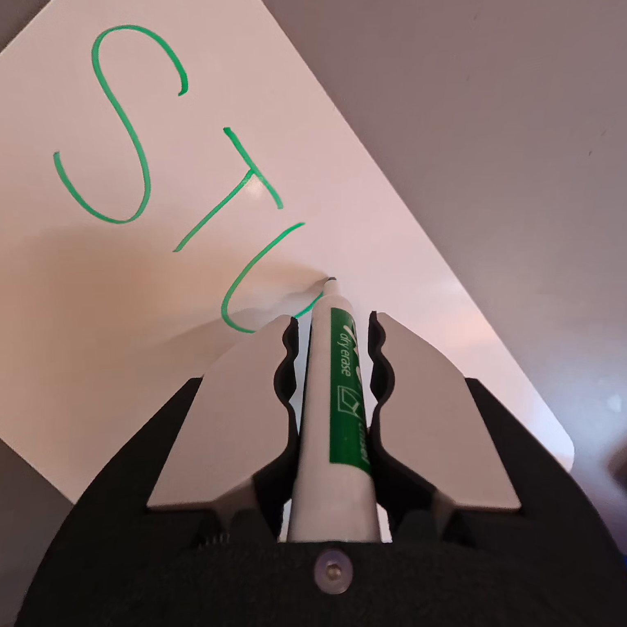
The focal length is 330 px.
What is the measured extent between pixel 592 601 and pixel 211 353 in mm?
155

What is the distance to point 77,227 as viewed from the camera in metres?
0.16

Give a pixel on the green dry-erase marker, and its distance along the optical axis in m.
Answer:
(334, 415), 0.077 m

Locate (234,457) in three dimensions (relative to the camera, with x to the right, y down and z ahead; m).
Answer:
(-0.017, 0.031, 0.070)

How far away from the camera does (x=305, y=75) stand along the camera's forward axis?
5.97 inches

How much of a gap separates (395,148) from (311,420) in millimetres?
131

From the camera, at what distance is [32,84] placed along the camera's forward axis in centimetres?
15.6

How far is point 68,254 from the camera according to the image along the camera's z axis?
16.4 cm

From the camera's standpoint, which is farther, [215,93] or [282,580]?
[215,93]

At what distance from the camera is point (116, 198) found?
0.16 m

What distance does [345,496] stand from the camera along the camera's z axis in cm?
6.1

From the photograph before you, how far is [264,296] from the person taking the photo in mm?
162

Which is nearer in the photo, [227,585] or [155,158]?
[227,585]

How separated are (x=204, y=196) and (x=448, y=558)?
160 millimetres

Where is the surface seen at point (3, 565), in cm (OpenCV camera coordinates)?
(-17.4, 14.3, 18.5)

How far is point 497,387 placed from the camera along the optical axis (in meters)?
0.16

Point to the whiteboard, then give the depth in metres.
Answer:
(48, 287), 0.166 metres

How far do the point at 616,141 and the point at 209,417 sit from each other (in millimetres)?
206
